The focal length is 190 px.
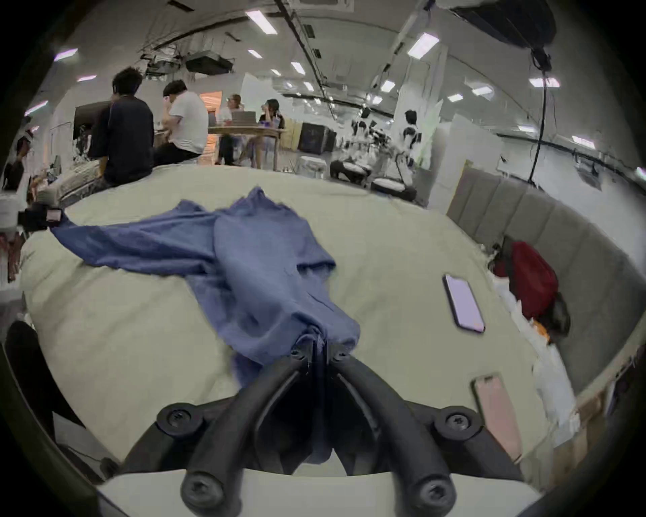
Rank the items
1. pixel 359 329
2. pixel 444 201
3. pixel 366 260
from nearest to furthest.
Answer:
1. pixel 359 329
2. pixel 366 260
3. pixel 444 201

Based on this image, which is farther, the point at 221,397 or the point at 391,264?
the point at 391,264

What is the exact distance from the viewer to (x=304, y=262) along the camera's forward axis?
30.8cm

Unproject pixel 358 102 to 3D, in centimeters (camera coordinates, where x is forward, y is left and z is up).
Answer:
(563.2, -133.2, 596.1)

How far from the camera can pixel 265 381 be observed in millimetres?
66

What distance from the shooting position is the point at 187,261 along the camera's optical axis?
24.9 cm

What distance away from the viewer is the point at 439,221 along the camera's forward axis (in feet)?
2.652

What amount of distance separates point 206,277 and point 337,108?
8.125m

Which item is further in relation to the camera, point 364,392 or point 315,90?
point 315,90

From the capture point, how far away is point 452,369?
20.0cm

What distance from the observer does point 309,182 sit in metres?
0.864

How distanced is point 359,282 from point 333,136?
7.787m

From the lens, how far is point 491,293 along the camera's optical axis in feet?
1.224

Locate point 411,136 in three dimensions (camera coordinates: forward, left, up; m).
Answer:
(2.116, -1.218, 1.692)

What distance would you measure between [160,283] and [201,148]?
1.711 meters

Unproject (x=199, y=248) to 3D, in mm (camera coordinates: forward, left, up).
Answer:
(262, 196, 16)

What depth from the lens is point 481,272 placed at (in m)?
0.454

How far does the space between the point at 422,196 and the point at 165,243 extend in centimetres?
342.7

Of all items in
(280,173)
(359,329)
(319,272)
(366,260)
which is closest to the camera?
(359,329)

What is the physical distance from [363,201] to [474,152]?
9.124 ft

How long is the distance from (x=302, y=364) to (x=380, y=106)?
8239mm

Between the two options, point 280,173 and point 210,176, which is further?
point 280,173

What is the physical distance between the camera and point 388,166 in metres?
3.307
